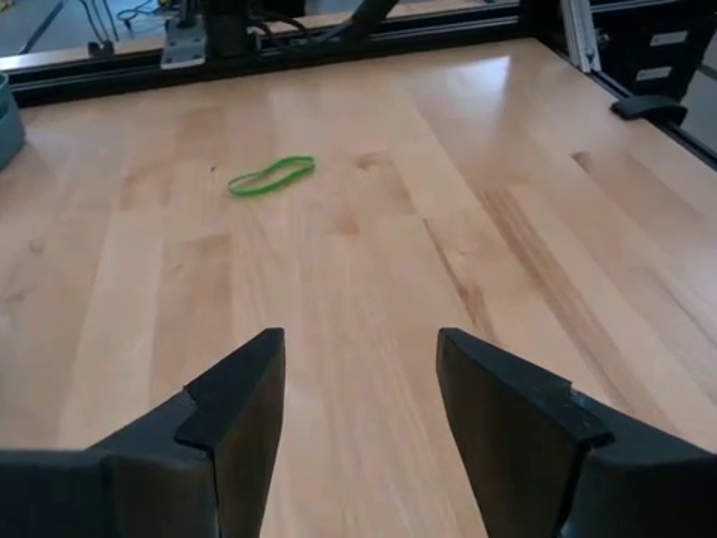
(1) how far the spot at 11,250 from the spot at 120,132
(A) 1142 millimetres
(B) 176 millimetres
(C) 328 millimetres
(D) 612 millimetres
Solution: B
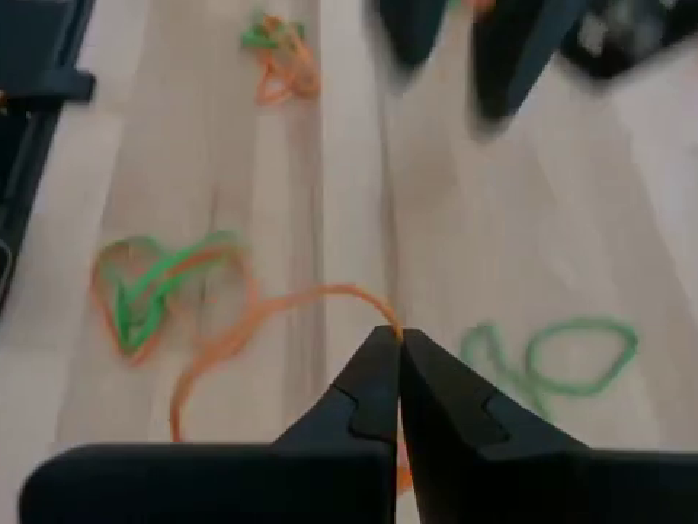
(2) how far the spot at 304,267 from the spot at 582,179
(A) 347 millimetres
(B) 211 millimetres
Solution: B
